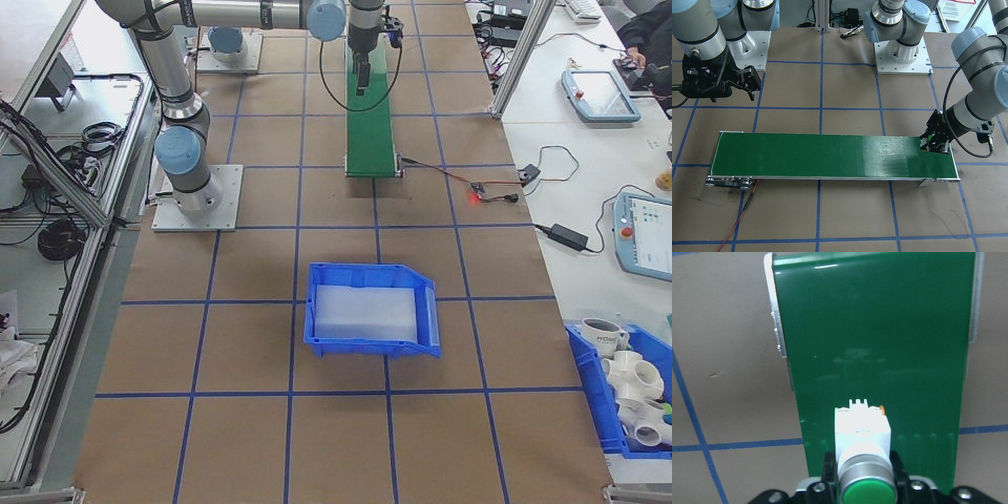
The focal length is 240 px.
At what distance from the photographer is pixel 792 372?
209 mm

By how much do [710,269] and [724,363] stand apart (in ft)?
0.334

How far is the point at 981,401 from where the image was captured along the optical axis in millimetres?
288

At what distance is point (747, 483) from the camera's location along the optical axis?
1.143 ft

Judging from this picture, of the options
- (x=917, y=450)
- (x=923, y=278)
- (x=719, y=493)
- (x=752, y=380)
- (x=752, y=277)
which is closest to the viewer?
(x=923, y=278)

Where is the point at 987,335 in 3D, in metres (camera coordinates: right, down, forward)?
(0.156, -0.044, 0.261)

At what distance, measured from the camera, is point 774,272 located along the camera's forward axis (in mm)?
182

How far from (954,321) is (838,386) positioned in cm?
10.6

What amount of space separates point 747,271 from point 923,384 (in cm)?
20.6

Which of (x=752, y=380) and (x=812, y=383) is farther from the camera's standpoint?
(x=752, y=380)

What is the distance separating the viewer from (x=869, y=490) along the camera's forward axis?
11.8 cm

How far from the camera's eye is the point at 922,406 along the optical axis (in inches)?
8.35

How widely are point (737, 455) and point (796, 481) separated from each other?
90 millimetres

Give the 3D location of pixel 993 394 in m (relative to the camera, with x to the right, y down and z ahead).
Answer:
(0.176, 0.022, 0.284)

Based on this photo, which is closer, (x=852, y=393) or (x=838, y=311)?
(x=838, y=311)

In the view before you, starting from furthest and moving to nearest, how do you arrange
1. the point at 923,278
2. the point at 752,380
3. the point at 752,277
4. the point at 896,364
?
the point at 752,380, the point at 752,277, the point at 896,364, the point at 923,278

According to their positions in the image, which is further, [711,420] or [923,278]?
[711,420]

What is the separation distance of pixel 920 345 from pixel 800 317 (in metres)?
0.097

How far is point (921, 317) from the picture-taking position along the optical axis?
186mm

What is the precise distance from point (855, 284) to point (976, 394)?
7.94 inches

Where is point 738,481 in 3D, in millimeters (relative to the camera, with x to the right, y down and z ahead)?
(-150, 151, 348)

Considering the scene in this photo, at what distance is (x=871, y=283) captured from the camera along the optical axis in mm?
180

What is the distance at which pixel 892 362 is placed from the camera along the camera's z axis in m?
0.200
